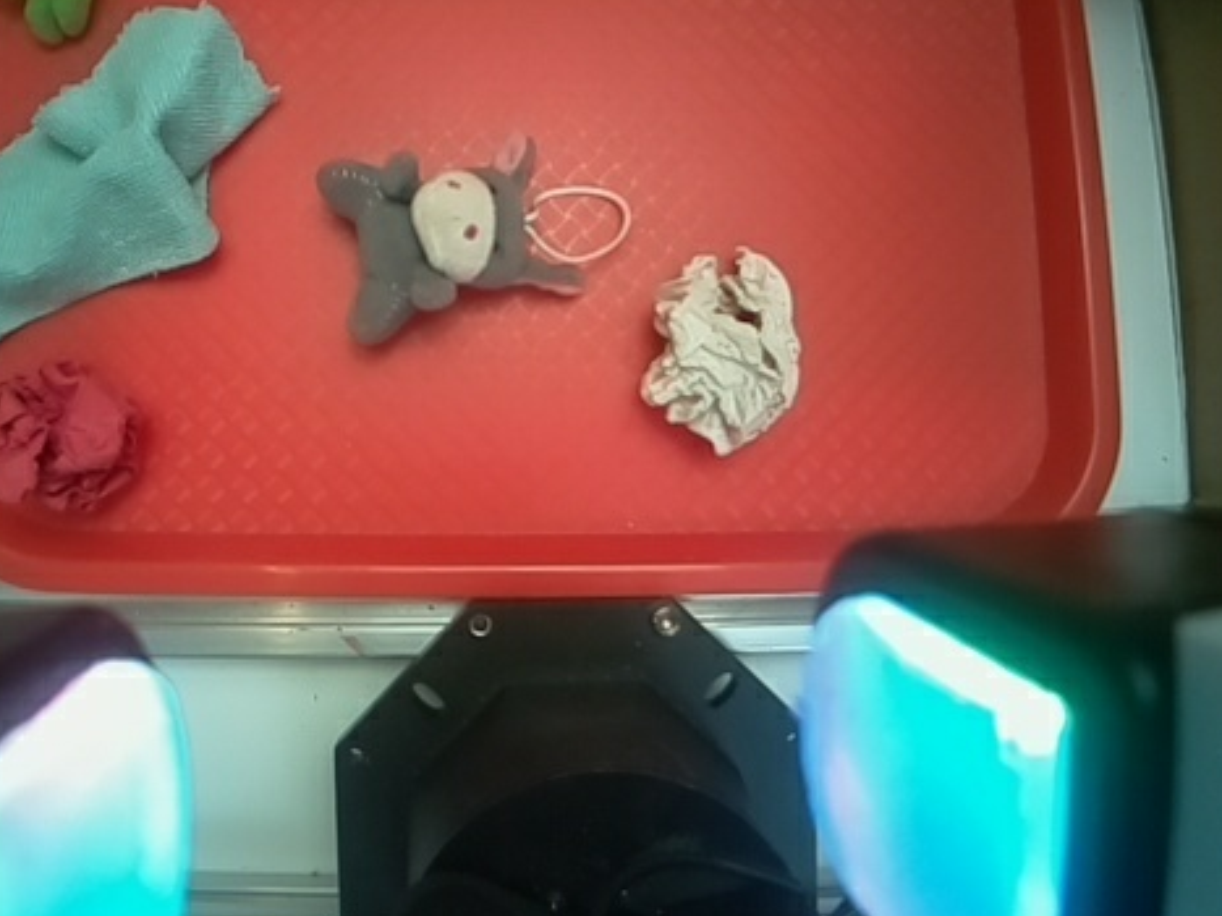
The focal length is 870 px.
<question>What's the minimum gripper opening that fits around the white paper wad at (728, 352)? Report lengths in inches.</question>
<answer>Approximately 1.7 inches.</answer>
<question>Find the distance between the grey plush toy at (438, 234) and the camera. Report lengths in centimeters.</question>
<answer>About 25.5 centimeters.</answer>
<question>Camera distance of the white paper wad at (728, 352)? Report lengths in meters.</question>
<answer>The white paper wad at (728, 352) sits about 0.276 meters away.</answer>
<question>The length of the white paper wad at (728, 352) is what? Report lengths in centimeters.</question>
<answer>It's 6.4 centimeters long.</answer>
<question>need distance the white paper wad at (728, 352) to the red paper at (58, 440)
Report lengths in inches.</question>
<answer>The distance is about 8.2 inches.</answer>
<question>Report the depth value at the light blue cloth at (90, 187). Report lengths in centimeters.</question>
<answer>26.5 centimeters or so.</answer>
